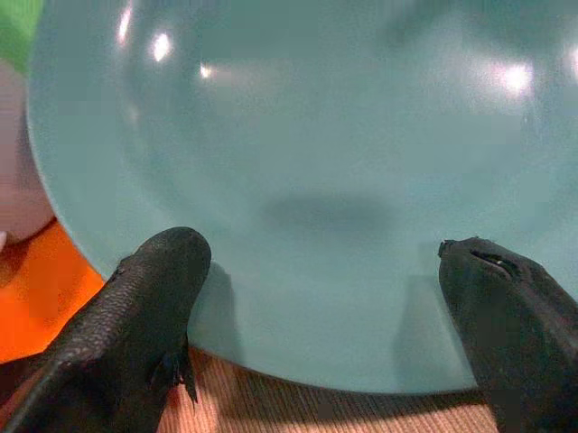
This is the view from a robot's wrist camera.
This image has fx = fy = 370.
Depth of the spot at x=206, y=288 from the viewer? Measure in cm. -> 10.8
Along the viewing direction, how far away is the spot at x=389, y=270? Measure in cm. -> 10.8
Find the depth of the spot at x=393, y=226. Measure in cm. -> 11.4
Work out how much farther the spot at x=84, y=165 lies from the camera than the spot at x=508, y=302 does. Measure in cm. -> 5.5
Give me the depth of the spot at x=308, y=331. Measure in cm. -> 10.0
